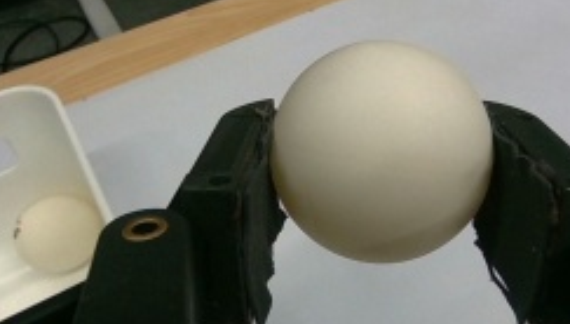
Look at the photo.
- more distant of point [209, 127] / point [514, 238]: point [209, 127]
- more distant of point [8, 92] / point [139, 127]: point [139, 127]
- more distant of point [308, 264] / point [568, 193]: point [308, 264]
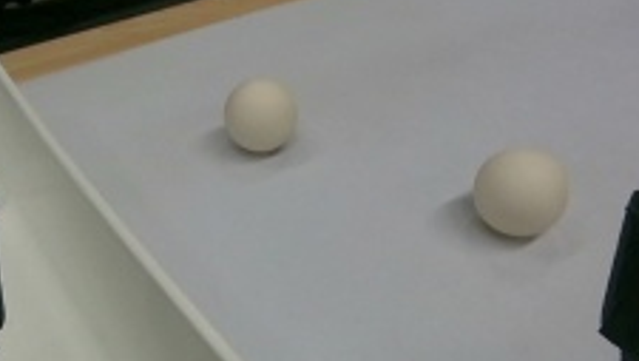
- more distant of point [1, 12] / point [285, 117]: point [1, 12]
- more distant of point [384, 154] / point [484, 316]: point [384, 154]
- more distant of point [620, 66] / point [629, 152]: point [620, 66]
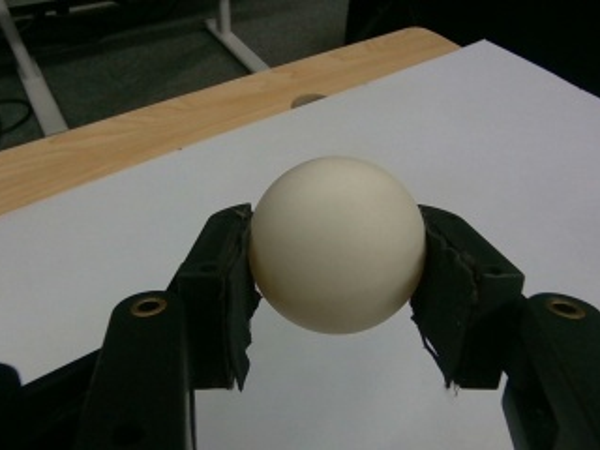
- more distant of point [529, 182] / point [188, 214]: point [529, 182]
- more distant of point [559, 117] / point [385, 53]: point [385, 53]
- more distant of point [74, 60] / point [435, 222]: point [74, 60]
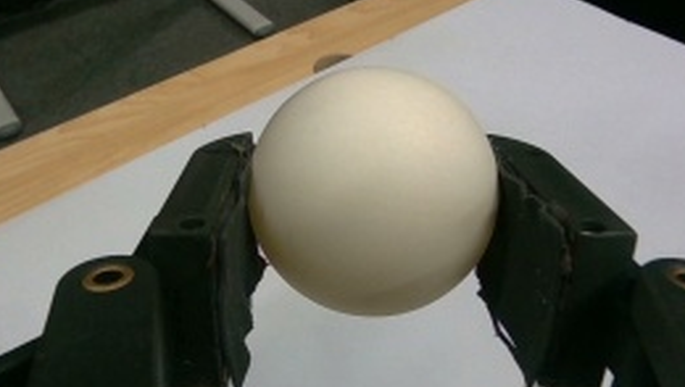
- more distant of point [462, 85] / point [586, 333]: point [462, 85]
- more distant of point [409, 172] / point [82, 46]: point [82, 46]
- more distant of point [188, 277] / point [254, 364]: point [254, 364]
